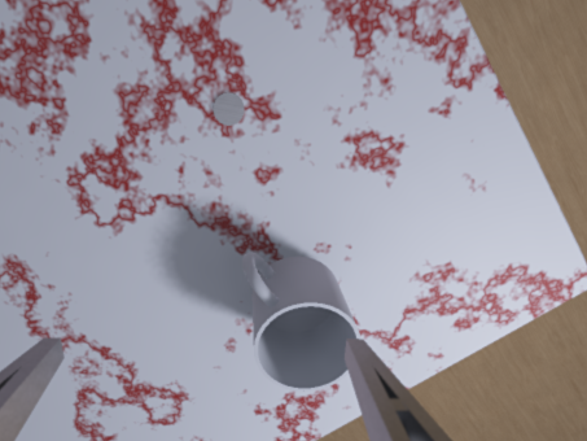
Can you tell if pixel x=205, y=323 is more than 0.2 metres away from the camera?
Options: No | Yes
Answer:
Yes
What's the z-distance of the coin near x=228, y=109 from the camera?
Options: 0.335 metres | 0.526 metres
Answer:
0.335 metres
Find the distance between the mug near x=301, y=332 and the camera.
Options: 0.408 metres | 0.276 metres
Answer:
0.408 metres
